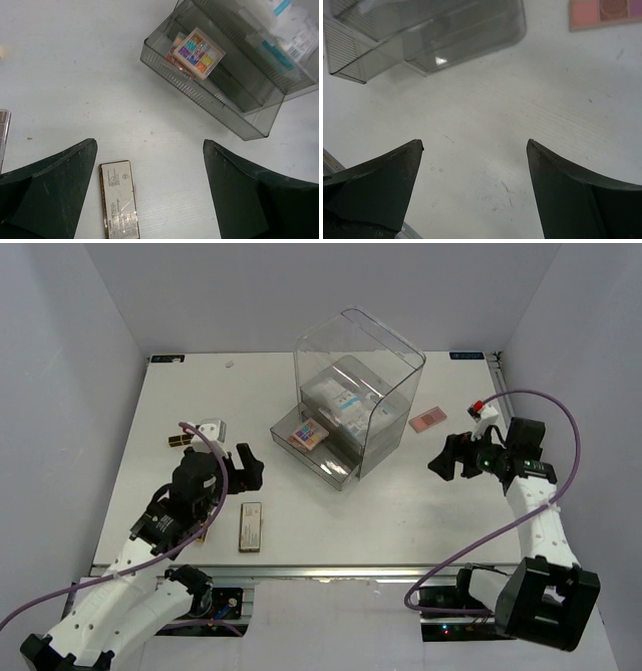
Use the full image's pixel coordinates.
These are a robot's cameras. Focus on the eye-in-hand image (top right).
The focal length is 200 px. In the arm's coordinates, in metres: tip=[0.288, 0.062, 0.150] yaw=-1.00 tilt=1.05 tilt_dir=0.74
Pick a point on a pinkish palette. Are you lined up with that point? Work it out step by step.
Pinkish palette: pixel (604, 13)
Spot straight below the gripper: (505, 147)
Error right in the image ≈ 0.135 m
Error up in the image ≈ 0.171 m
Image right, in the arm's axes = (cos(yaw), sin(yaw)) = (cos(-1.00), sin(-1.00)) = (0.540, -0.841)
Image up, in the arm's axes = (-sin(yaw), cos(yaw)) = (0.841, 0.540)
Move = error right * image right + error up * image up = 0.135 * (0.540, -0.841) + 0.171 * (0.841, 0.540) = (0.217, -0.021) m
Target = tip + move = (0.288, 0.062) + (0.217, -0.021) = (0.505, 0.041) m
Length of the move = sqrt(0.217^2 + (-0.021)^2) = 0.218 m
Lined up (within 0.02 m)? 0.218 >= 0.02, so no
